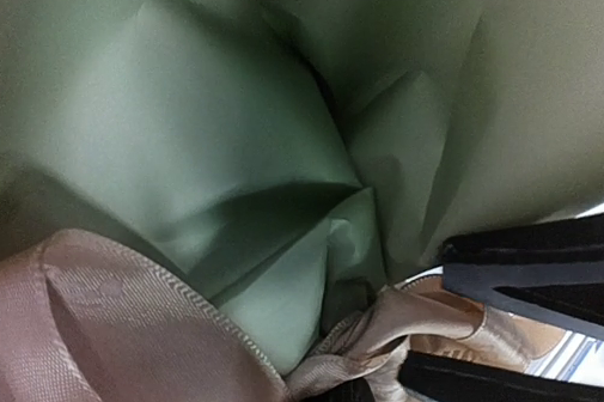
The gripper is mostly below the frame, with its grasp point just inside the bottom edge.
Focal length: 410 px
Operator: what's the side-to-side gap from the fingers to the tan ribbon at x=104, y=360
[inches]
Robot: 1.5 inches left.
